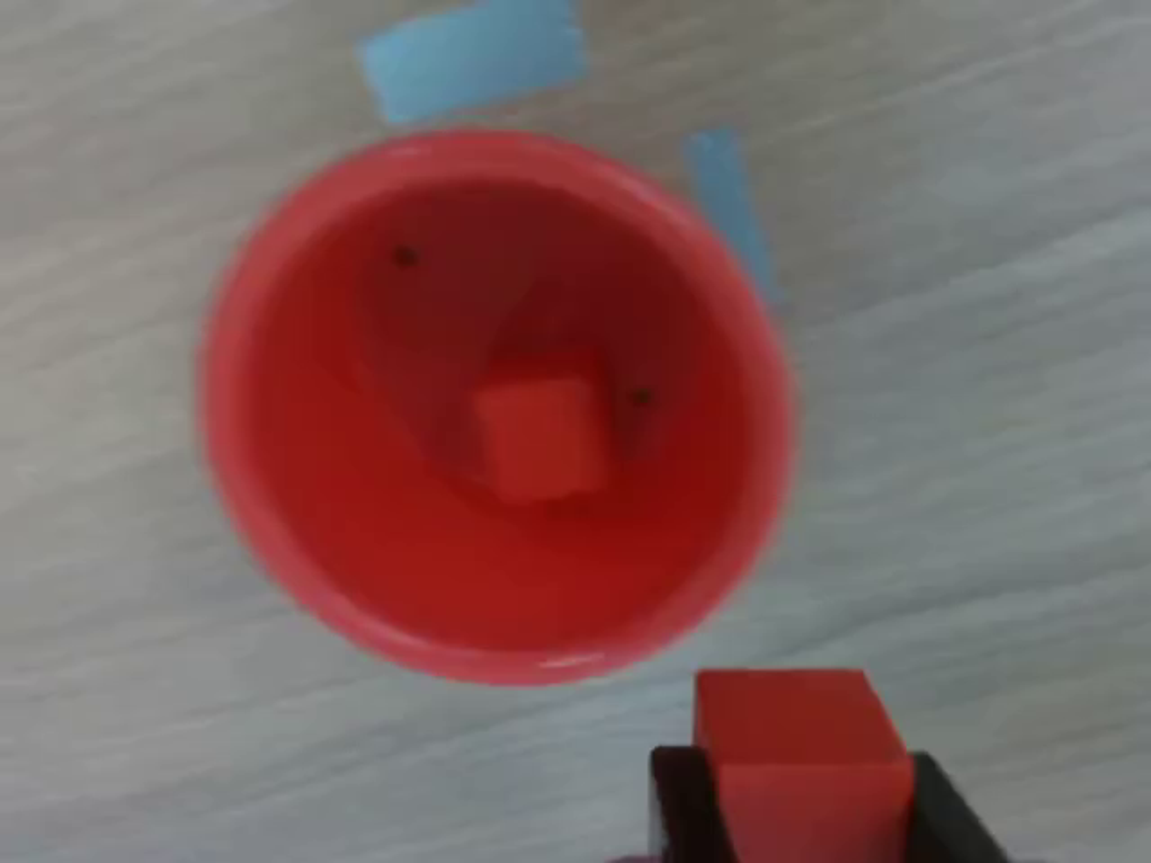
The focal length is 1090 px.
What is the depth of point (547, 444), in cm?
21.8
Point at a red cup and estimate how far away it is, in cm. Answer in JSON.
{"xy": [326, 542], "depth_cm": 19.5}
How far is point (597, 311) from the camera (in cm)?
23.7
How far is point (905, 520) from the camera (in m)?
0.260
